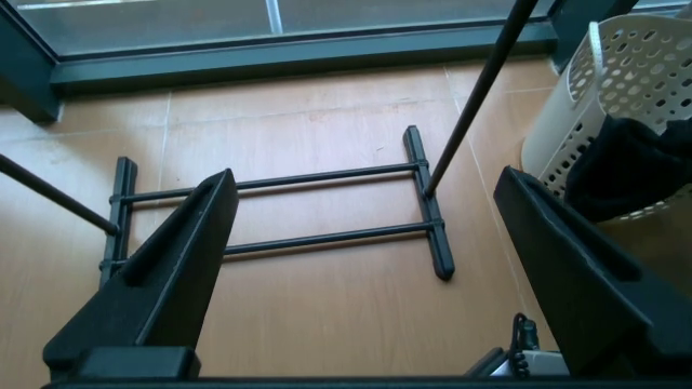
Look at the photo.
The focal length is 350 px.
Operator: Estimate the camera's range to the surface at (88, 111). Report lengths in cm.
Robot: 102.0
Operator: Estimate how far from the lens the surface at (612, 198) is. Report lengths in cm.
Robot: 60.8
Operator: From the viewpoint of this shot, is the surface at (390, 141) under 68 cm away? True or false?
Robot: false
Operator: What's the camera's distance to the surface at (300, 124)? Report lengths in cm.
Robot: 102.7
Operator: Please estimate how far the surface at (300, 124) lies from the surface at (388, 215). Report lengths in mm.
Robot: 377
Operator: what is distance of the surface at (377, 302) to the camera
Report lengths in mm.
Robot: 808
